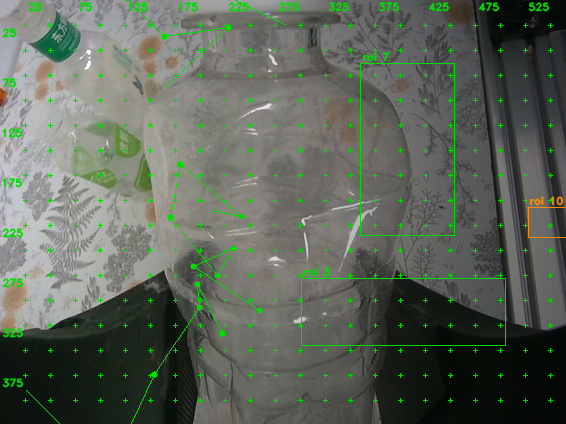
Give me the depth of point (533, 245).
12.6 inches.
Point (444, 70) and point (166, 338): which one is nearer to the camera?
Going with point (166, 338).
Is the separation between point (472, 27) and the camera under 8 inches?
no
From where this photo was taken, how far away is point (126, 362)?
Its depth is about 2.9 inches.
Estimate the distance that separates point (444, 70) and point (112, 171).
That's roughly 14.3 inches.
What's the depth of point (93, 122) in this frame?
Maybe 14.4 inches.
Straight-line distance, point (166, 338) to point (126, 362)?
About 0.9 inches, straight-line.
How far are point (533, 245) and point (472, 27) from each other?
About 9.4 inches, straight-line.
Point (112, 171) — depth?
Around 14.8 inches.
